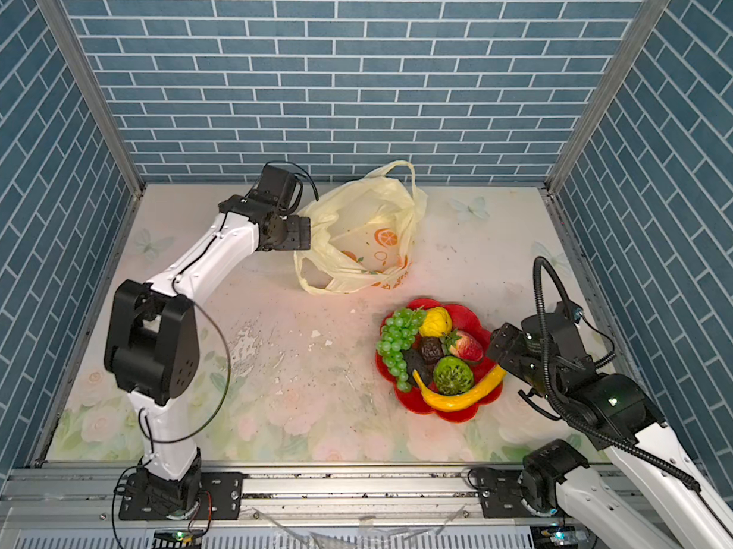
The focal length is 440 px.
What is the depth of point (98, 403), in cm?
85.4
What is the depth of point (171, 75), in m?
1.01
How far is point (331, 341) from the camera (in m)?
0.94
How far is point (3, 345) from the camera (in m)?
0.75
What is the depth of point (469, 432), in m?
0.82
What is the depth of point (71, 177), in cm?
96.2
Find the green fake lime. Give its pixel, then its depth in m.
(453, 375), 0.821 m
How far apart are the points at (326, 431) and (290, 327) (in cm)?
22.6
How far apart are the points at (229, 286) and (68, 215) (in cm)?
37.7
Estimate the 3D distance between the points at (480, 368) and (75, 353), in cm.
86.1
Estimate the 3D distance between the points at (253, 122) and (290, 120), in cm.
9.4
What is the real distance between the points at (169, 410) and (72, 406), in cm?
45.4
